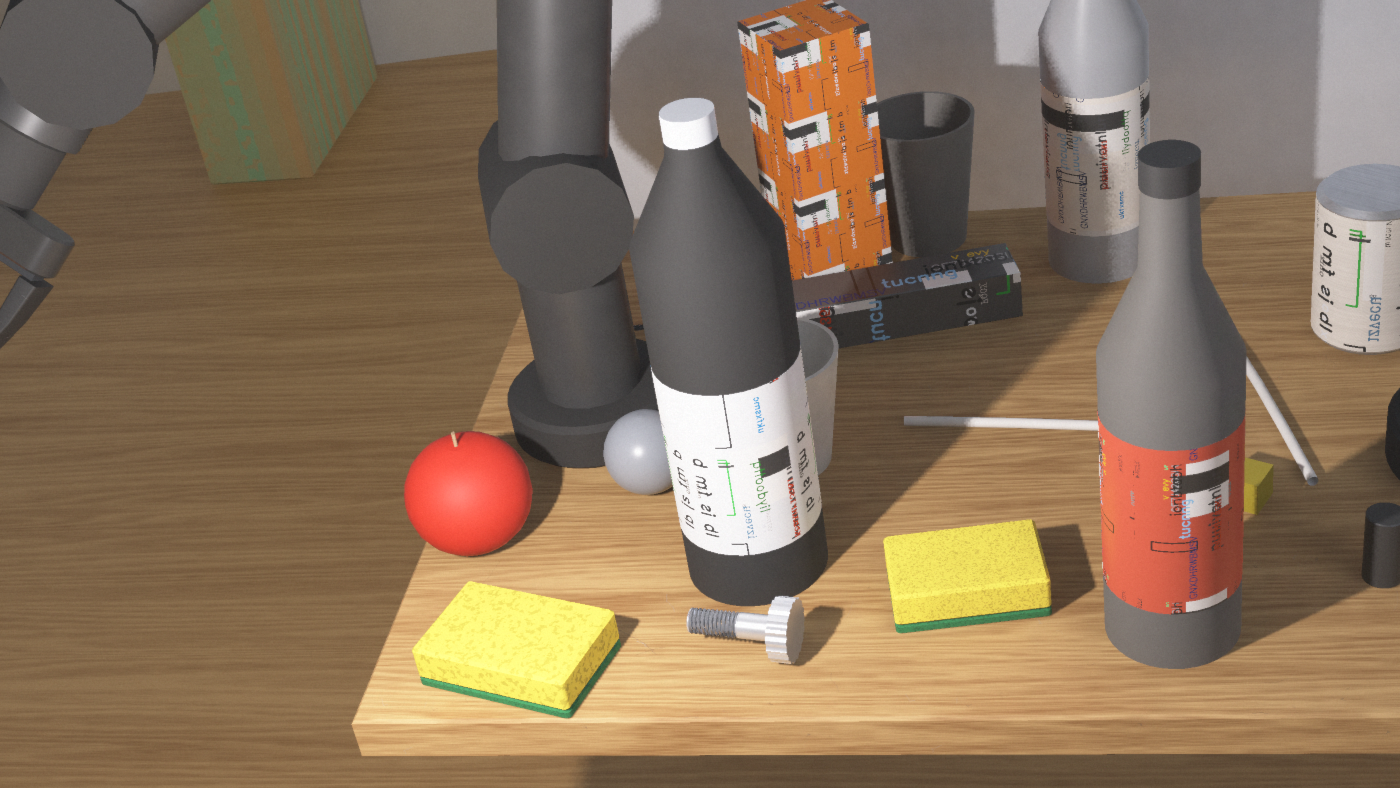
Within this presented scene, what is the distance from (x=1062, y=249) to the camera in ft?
4.61

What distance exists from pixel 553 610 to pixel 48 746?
1148mm

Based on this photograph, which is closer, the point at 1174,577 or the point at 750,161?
the point at 1174,577

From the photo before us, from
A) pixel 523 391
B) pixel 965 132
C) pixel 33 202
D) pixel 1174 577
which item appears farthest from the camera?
pixel 965 132

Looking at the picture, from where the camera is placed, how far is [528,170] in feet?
3.88

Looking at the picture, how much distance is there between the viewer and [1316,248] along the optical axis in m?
1.27

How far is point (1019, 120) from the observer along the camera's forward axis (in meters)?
1.65

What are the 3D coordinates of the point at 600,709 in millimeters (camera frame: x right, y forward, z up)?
(-57, 1096, -182)

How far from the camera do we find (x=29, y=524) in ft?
7.97

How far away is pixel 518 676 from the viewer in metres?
1.09

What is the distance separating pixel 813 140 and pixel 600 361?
0.24 meters

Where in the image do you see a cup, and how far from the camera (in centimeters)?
(926, 170), 141.9 centimeters

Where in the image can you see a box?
[913, 295]

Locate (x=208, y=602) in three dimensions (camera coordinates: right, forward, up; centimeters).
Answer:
(-58.0, 223.8, -24.6)

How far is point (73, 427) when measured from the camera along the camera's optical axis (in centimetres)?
261.2

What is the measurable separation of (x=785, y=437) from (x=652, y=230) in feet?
0.49

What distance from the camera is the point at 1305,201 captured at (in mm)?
1460

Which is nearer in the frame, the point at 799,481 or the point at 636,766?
the point at 799,481

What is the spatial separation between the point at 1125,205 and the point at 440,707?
2.018 ft
